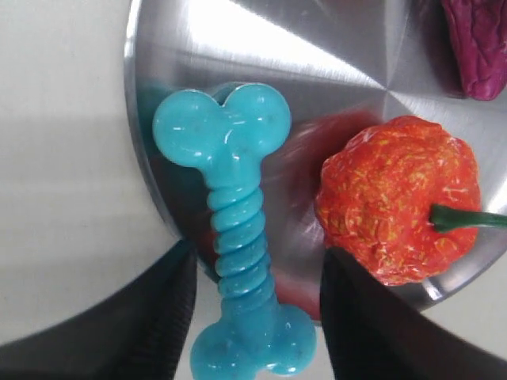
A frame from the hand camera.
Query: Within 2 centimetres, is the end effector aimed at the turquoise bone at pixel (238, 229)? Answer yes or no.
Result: Yes
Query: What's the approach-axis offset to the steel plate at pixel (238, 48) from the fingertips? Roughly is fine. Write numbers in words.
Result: Nine centimetres
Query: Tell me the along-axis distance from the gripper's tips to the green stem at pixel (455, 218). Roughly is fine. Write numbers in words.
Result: Five centimetres
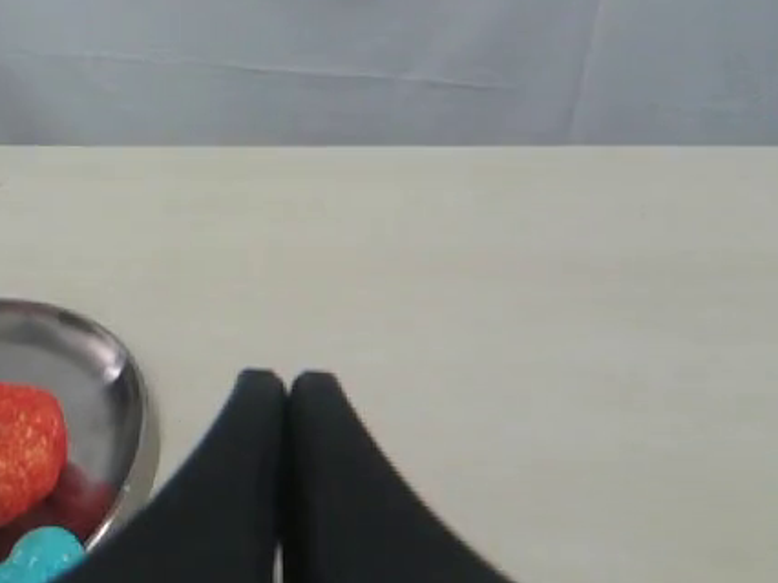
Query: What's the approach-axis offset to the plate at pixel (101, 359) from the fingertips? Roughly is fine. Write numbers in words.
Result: Thirty-seven centimetres
